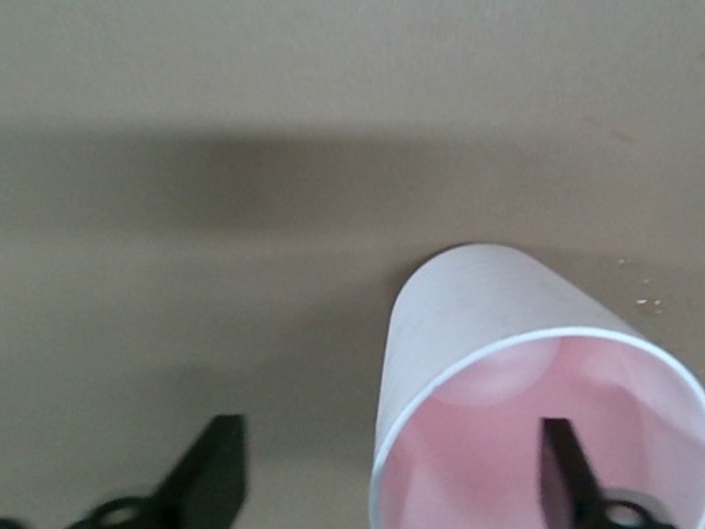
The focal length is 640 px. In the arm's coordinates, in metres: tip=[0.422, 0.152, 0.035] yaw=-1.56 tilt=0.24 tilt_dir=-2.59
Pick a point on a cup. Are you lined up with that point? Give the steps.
Cup: pixel (496, 310)
Going straight down, the gripper lands at: (393, 443)
Gap right in the image ≈ 0.025 m
Gap up in the image ≈ 0.041 m
Image right, in the arm's axes = (cos(yaw), sin(yaw)) = (cos(-1.56), sin(-1.56)) = (0.011, -1.000)
Image up, in the arm's axes = (-sin(yaw), cos(yaw)) = (1.000, 0.011)
Move = gap right × image right + gap up × image up = 0.025 × (0.011, -1.000) + 0.041 × (1.000, 0.011) = (0.041, -0.025) m
Target = tip + move = (0.422, 0.152) + (0.041, -0.025) = (0.463, 0.127) m
Length of the move = √(0.041² + (-0.025)²) = 0.048 m
Lined up (within 0.02 m)? 0.048 ≥ 0.02, so no
